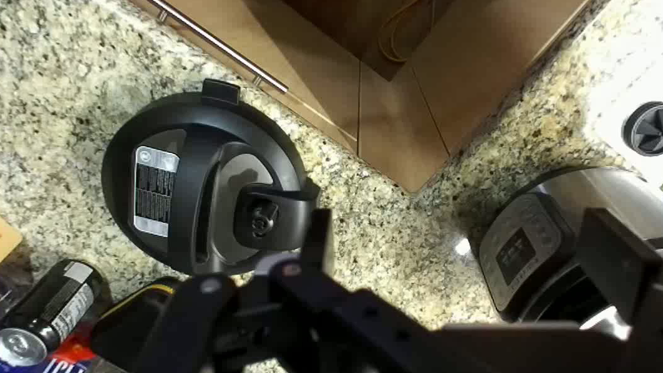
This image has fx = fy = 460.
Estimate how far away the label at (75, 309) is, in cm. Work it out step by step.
Real size ≈ 6.5 cm
Edges: (57, 331), (91, 290)
Apparent size = √((91 - 57)² + (331 - 290)²) = 53 px
Distance from the camera = focal length × real size / apparent size = 460 × 6.5 / 53 = 56.4 cm
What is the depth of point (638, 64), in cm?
49.2
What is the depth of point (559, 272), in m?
0.394
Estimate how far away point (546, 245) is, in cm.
41.6
